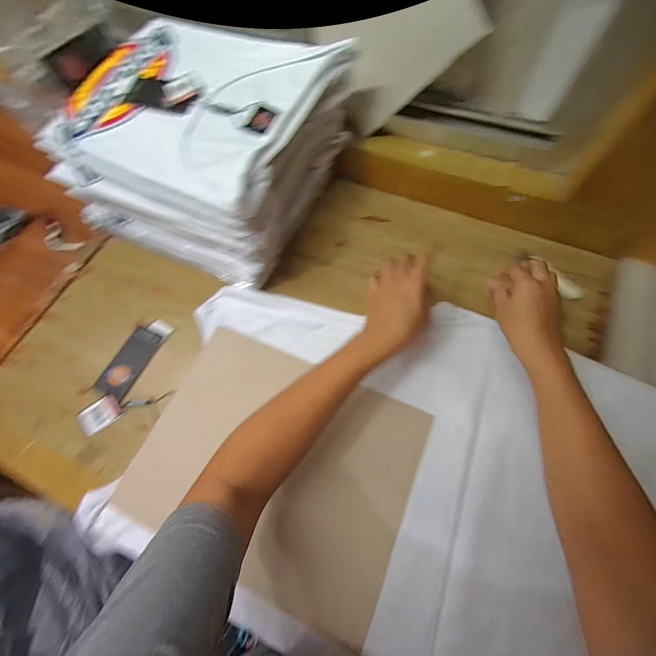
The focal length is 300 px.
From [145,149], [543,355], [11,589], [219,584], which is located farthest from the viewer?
[11,589]

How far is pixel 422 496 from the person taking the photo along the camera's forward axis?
0.35 metres

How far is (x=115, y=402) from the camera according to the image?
0.42m

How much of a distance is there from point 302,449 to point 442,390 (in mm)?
201

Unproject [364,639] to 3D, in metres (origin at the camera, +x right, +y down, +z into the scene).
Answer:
(0.037, 0.315, 0.307)

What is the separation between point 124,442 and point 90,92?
474 millimetres

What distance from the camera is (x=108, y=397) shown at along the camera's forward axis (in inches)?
16.24

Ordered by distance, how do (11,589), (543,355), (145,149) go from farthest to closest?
(11,589)
(145,149)
(543,355)

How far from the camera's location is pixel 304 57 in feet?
1.26

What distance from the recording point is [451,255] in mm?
479

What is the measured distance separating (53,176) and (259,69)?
0.33 m

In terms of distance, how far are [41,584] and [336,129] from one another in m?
0.85

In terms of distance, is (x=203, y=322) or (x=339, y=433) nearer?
(x=339, y=433)

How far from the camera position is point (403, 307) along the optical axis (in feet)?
1.03

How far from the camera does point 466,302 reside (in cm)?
44.2

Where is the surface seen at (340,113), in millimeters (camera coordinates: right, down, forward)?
(19, -315, 446)

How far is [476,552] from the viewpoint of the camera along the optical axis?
33.0 centimetres

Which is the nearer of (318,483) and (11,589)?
(318,483)

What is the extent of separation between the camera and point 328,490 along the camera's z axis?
0.37 metres

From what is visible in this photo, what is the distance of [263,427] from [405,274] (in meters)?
0.21

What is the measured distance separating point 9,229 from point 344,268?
1.964ft

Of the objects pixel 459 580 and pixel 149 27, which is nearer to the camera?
pixel 459 580

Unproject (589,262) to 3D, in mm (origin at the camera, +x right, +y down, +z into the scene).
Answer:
(383, -96, 444)
